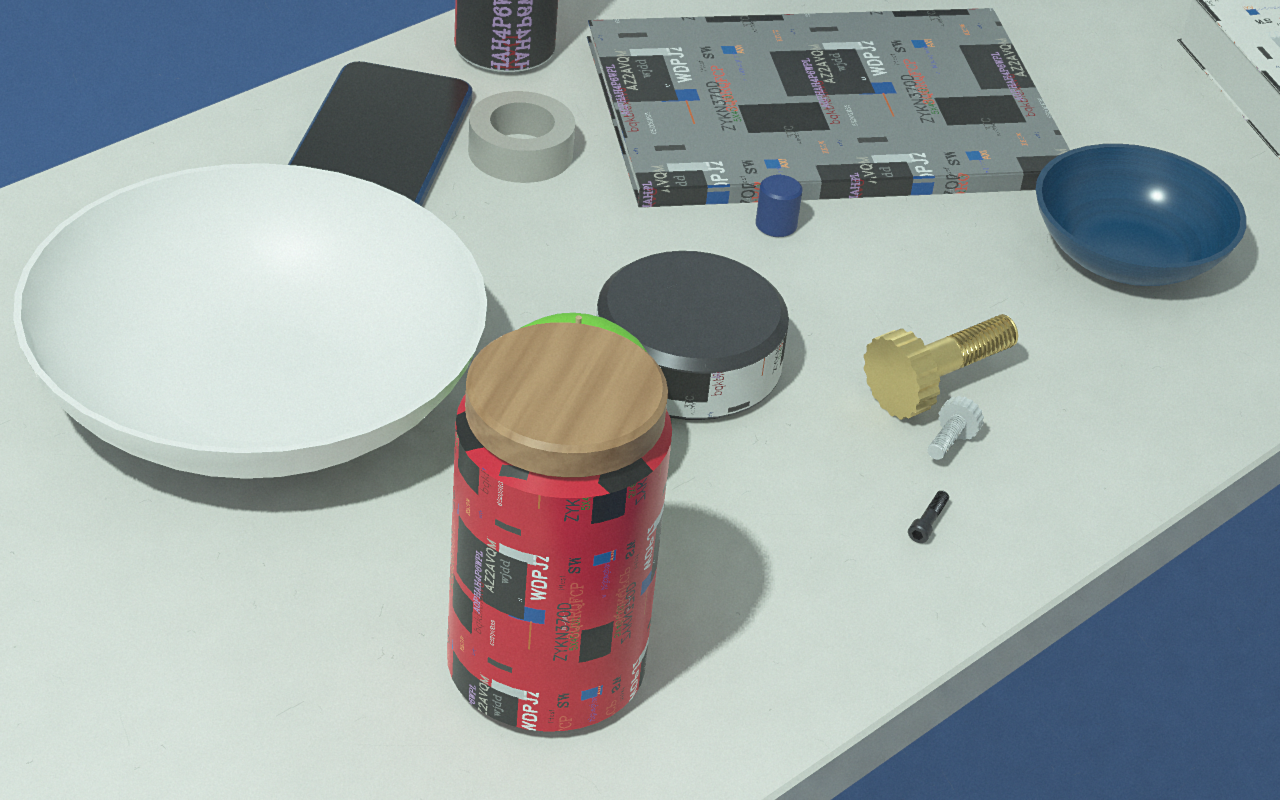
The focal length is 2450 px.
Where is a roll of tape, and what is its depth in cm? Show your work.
Location: (518, 152)
Edges: (469, 137), (573, 137)
Size in pixels = 573 - 469 = 104 px
Actual size ≈ 5.1 cm
Depth = focal length * actual size / size in pixels = 2450 * 5.1 / 104 = 120.1 cm
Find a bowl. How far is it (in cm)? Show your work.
Location: (250, 318)
Edges: (14, 304), (480, 336)
Size in pixels = sqrt((480 - 14)^2 + (336 - 304)^2) = 467 px
Actual size ≈ 19.4 cm
Depth = focal length * actual size / size in pixels = 2450 * 19.4 / 467 = 101.8 cm
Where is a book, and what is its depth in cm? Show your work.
Location: (822, 105)
Edges: (610, 114), (1040, 95)
Size in pixels = sqrt((1040 - 610)^2 + (114 - 95)^2) = 430 px
Actual size ≈ 22.8 cm
Depth = focal length * actual size / size in pixels = 2450 * 22.8 / 430 = 129.9 cm
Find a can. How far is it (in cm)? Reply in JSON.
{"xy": [702, 328], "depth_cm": 106.8}
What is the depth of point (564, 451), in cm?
83.5
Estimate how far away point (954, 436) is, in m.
1.061
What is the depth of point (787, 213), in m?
1.173
